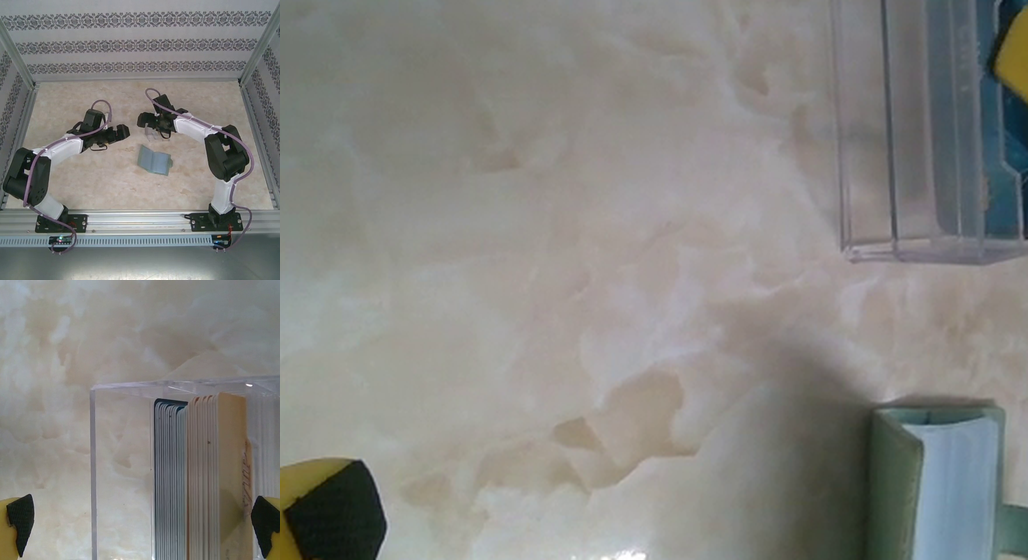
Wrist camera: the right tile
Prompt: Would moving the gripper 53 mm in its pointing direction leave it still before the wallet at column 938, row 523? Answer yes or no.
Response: Yes.

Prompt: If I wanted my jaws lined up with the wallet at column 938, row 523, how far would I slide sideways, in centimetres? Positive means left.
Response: -8.1

